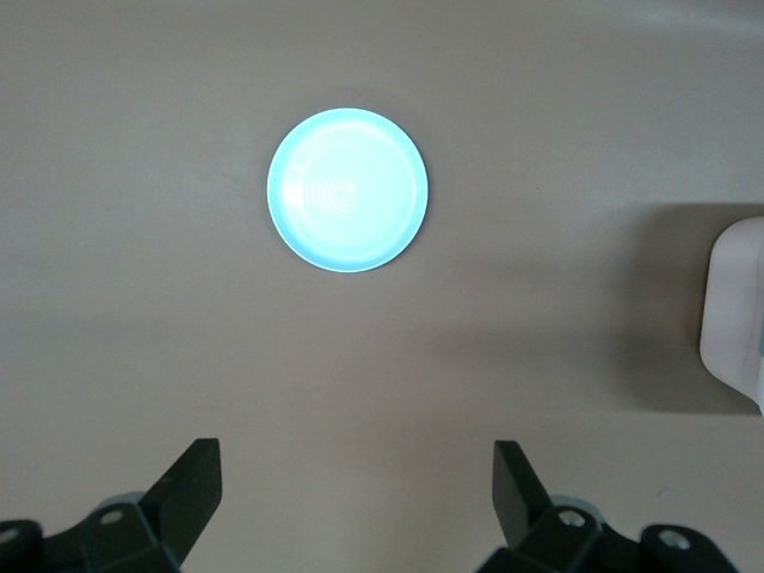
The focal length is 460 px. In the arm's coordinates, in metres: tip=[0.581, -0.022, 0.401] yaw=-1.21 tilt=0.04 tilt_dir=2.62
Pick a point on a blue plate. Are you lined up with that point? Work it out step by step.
Blue plate: pixel (346, 176)
Going straight down, the gripper lands at: (387, 305)
Error right in the image: about -0.044 m
Error up in the image: about 0.155 m
Image right, in the arm's axes = (cos(yaw), sin(yaw)) = (cos(-1.21), sin(-1.21)) = (0.353, -0.936)
Image up, in the arm's axes = (-sin(yaw), cos(yaw)) = (0.936, 0.353)
Move = error right * image right + error up * image up = -0.044 * (0.353, -0.936) + 0.155 * (0.936, 0.353) = (0.130, 0.096) m
Goal = tip + move = (0.581, -0.022) + (0.130, 0.096) = (0.711, 0.074) m
Length of the move = sqrt(0.130^2 + 0.096^2) = 0.162 m
Lined up (within 0.02 m)? 0.162 >= 0.02, so no
